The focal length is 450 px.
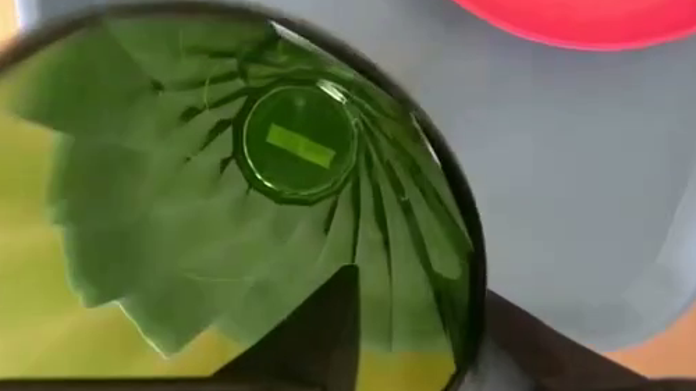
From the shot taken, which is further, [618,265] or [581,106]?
[618,265]

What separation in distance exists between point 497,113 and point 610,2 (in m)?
0.07

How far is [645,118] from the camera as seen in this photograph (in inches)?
9.18

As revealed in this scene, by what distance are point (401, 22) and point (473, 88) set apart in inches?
1.87

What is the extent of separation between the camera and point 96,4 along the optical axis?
194 mm

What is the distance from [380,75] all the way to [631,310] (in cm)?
21.1

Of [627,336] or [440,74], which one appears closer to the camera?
[440,74]

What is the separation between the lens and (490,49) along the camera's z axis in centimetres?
21.4

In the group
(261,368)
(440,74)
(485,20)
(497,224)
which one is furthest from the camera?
(497,224)

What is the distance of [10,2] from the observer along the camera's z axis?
196 millimetres

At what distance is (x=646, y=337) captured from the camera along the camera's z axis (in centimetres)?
26.6

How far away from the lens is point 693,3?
0.649 ft

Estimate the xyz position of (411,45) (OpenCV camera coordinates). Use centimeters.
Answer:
(3.0, -7.0, 21.1)

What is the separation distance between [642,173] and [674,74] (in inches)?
2.09

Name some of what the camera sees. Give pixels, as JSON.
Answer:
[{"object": "cup", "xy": [187, 189]}]

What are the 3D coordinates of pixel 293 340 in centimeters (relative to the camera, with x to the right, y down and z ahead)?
(-0.8, 2.2, 6.8)

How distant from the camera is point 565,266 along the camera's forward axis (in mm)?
262

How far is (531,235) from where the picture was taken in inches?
9.94
